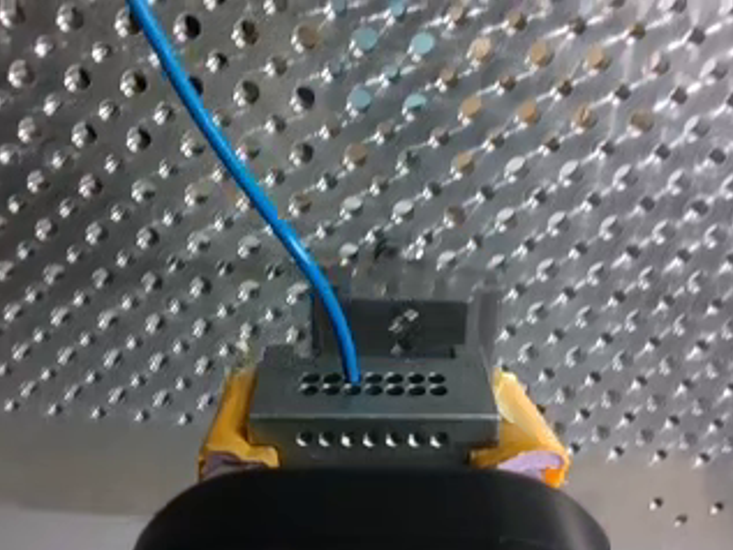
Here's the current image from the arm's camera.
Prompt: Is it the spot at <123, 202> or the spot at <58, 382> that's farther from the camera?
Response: The spot at <58, 382> is the more distant one.

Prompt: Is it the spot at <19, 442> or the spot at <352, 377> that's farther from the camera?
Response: The spot at <19, 442> is the more distant one.

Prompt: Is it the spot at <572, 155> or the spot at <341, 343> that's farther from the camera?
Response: The spot at <572, 155> is the more distant one.

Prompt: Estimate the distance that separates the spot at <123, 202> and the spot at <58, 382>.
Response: roughly 3.9 inches

